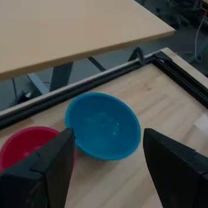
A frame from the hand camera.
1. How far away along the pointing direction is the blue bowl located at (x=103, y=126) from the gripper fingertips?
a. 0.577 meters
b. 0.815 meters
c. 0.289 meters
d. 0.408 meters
c
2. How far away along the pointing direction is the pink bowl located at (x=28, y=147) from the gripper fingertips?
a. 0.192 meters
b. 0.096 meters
a
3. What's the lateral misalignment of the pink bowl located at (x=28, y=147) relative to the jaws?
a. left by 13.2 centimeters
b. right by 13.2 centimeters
a
